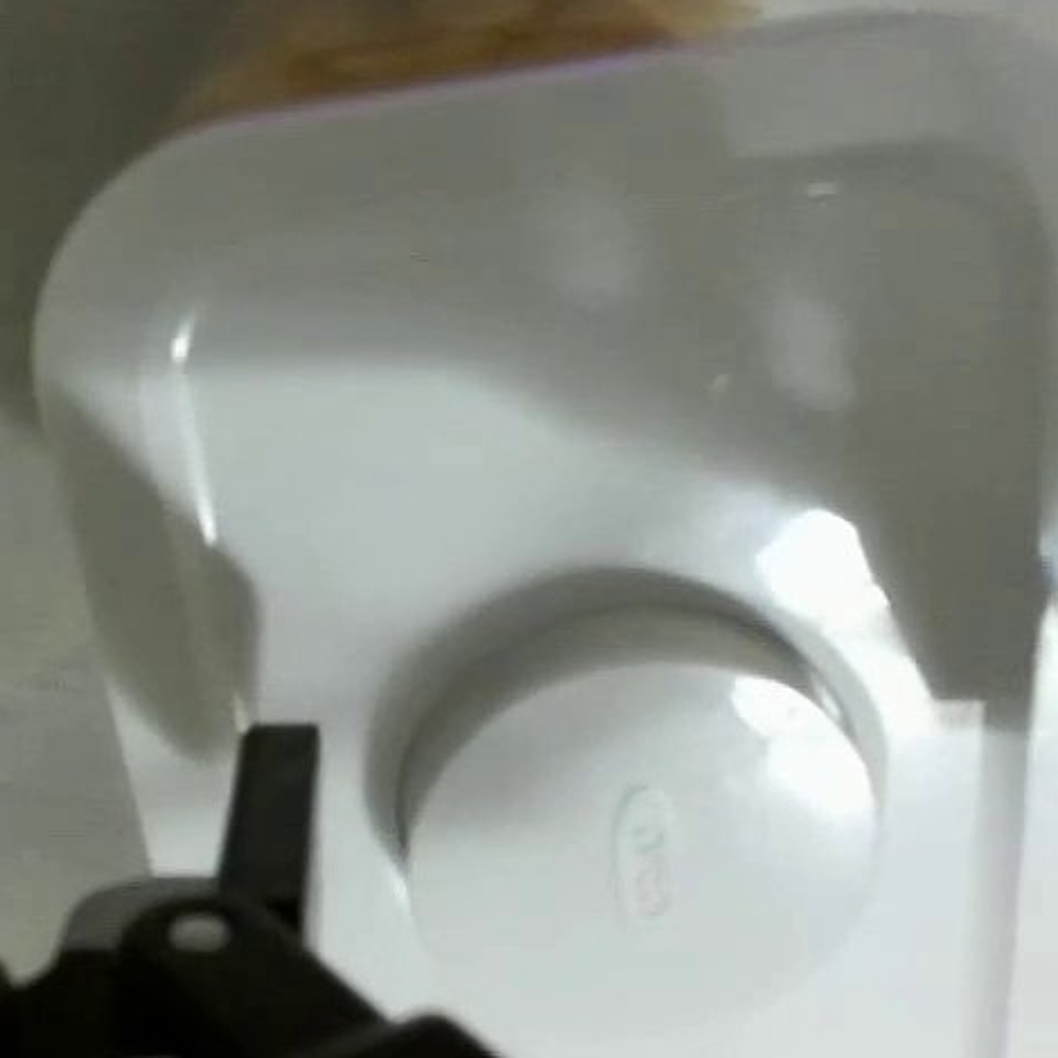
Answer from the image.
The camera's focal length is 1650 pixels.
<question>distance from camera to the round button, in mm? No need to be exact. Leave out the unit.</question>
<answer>183</answer>
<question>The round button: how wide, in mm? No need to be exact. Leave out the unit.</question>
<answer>53</answer>
